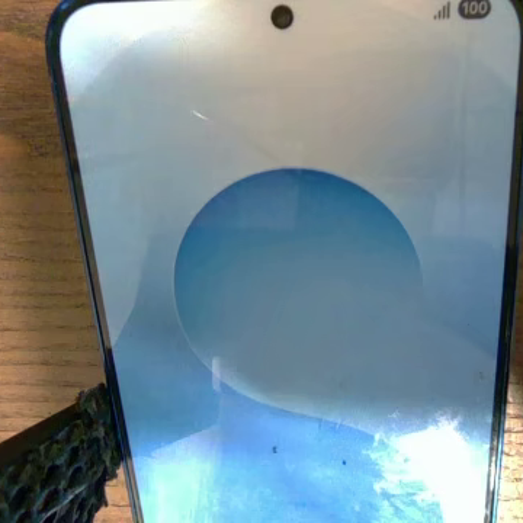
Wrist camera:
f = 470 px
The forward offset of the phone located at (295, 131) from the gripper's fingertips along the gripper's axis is 7 millimeters.
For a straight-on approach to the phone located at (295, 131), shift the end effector 5 millimeters to the left and 58 millimeters up.
